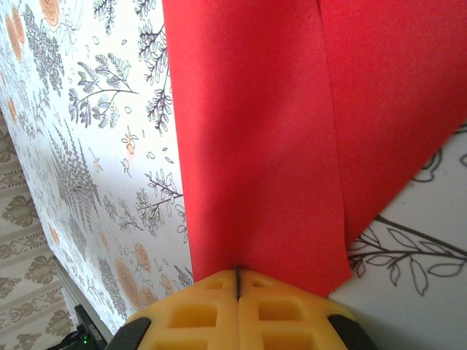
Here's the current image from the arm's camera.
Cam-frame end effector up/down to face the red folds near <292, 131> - Up
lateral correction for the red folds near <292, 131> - Right
